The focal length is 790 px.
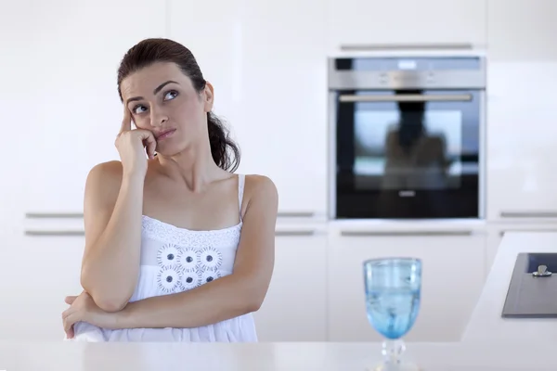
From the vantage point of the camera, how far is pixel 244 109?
3.36m

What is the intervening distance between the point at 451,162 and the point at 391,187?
0.91ft

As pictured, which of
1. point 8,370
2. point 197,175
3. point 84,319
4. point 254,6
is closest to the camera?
point 8,370

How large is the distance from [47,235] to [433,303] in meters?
1.67

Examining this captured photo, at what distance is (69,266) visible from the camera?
133 inches

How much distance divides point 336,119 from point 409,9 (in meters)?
0.55

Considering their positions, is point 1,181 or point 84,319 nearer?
point 84,319

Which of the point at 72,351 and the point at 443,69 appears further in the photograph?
the point at 443,69

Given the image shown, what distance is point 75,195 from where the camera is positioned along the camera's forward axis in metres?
3.39

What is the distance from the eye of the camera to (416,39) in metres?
3.34

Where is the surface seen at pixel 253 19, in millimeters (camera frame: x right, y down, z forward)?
(-104, -702, 3344)

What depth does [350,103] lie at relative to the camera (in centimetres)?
337

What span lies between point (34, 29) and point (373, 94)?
147 centimetres

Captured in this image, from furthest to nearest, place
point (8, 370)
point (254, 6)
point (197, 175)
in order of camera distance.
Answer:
point (254, 6)
point (197, 175)
point (8, 370)

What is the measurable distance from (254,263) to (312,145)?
177 cm

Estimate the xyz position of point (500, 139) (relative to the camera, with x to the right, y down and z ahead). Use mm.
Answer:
(932, -193, 3328)

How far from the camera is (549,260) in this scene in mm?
2029

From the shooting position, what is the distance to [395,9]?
10.9 ft

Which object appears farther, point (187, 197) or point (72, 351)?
point (187, 197)

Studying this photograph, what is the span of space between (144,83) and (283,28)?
1750 millimetres

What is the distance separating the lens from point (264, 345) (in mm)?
1095

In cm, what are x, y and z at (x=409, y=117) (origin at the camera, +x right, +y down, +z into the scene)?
(56, -29, 337)

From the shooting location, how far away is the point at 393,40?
131 inches
